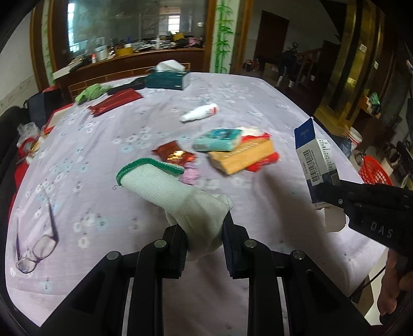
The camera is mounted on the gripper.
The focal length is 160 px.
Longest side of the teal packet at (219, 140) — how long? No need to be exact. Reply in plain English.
The estimated length of the teal packet at (219, 140) is 8 cm.

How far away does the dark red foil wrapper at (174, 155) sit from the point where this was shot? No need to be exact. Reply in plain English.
The dark red foil wrapper at (174, 155) lies at roughly 24 cm from the camera.

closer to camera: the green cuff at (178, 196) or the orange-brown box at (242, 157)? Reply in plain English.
The nearer to the camera, of the green cuff at (178, 196) and the orange-brown box at (242, 157), is the green cuff.

